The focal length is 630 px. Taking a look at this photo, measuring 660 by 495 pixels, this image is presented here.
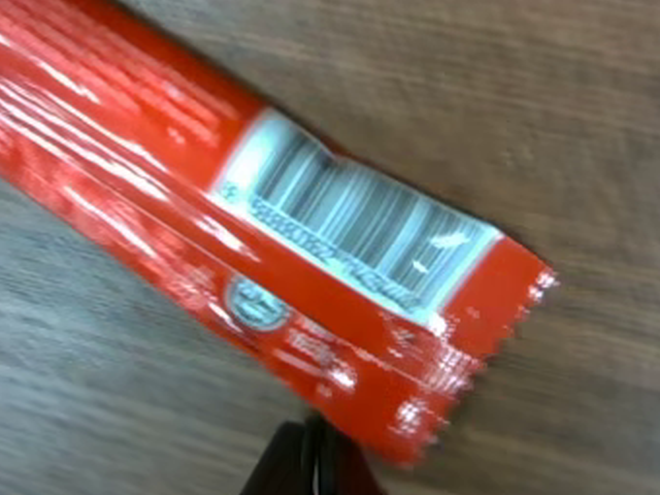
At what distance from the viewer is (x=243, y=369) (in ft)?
0.32

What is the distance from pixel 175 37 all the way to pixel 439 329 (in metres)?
0.05

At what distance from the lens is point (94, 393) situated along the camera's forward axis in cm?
10.5

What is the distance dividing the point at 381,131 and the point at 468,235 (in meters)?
0.02

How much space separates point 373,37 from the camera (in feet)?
0.25

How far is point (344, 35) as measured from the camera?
0.256ft

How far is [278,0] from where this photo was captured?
3.06 inches

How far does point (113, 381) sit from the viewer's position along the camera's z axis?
10.3 cm

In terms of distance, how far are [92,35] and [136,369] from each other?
0.170 ft

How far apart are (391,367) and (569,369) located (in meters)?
0.03

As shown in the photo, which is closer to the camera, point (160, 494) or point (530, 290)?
point (530, 290)

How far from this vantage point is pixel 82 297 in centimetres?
9.8

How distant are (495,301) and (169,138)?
0.157 ft

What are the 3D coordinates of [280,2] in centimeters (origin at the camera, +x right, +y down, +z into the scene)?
(-0.6, -3.1, 7.8)

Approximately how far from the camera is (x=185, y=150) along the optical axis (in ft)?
0.27

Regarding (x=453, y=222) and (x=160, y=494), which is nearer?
(x=453, y=222)

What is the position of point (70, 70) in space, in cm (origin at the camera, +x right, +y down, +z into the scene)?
(-3.4, -2.3, 8.1)

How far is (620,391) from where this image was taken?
88 millimetres

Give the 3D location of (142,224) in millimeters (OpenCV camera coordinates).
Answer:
(-26, -3, 87)

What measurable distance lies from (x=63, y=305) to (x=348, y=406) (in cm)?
4.8

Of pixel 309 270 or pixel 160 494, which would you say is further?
pixel 160 494
